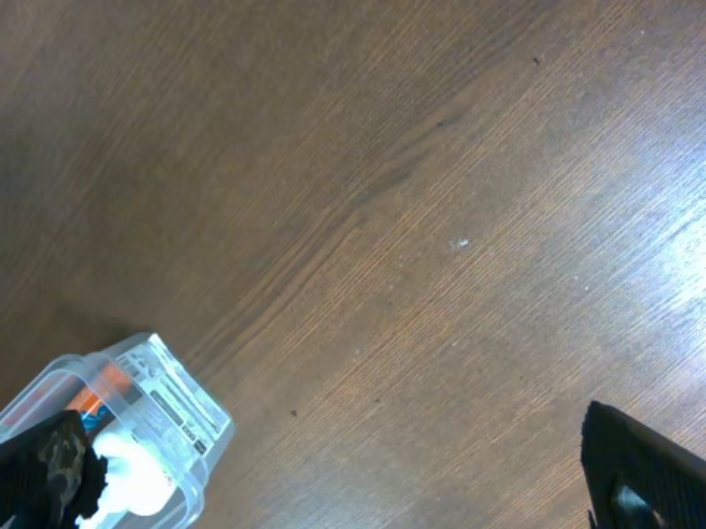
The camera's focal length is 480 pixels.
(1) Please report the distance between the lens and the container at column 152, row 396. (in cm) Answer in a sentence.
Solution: The depth is 32.6 centimetres.
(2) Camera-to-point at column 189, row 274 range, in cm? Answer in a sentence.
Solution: It's roughly 36.3 centimetres from the lens.
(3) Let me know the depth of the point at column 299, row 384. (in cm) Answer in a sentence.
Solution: The depth is 36.9 centimetres.
